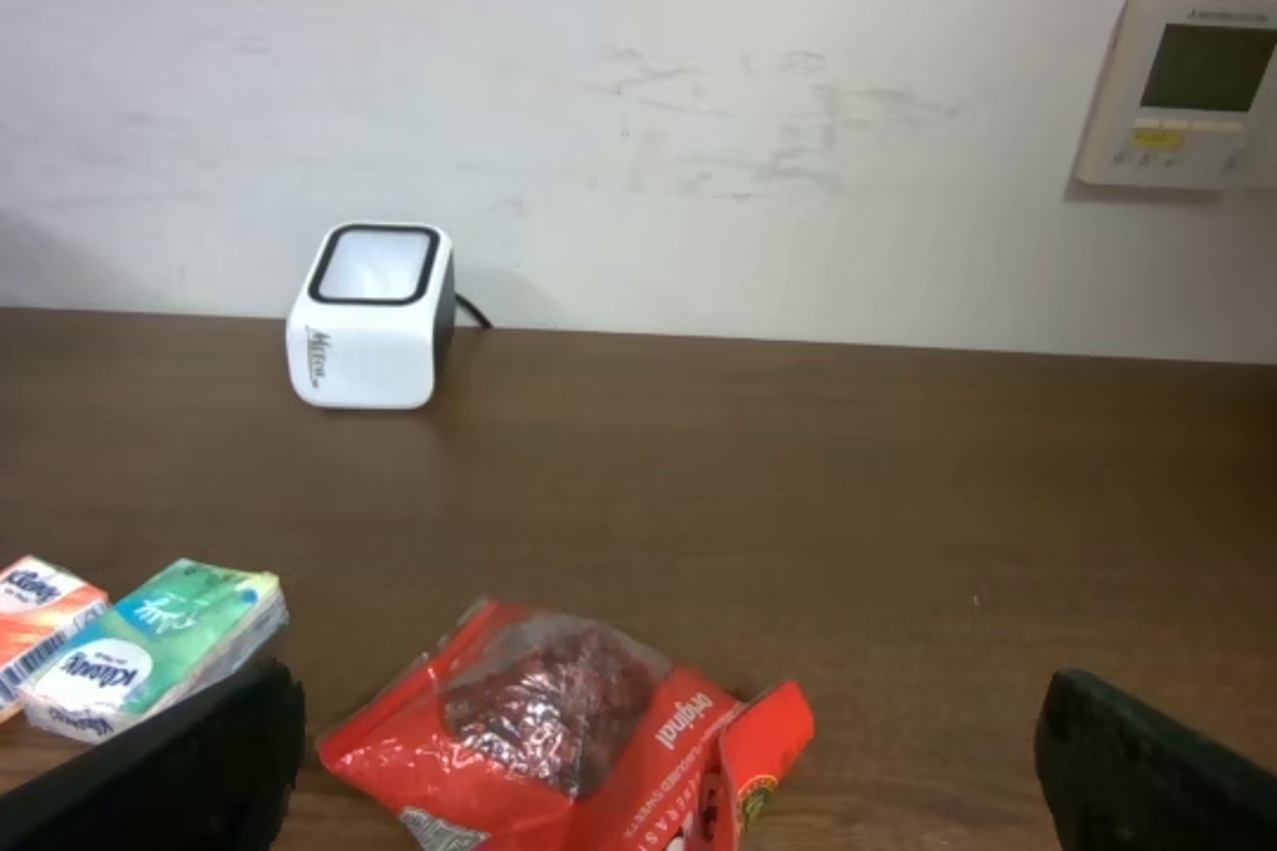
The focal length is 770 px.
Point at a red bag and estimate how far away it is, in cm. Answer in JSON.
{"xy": [545, 743], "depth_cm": 24.7}
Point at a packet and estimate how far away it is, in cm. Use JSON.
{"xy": [183, 629], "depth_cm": 28.6}
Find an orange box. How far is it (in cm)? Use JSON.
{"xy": [3, 627], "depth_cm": 28.2}
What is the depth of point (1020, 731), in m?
0.303
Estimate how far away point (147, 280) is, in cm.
60.7
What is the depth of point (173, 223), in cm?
58.5
